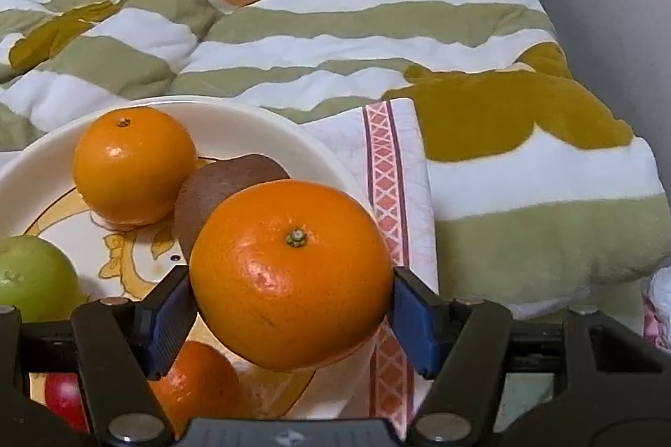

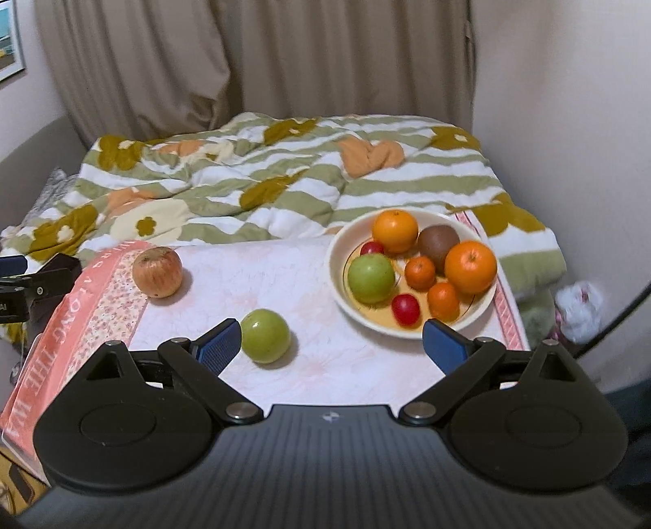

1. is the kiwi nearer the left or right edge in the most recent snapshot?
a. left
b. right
b.
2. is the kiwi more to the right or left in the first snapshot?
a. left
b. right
a.
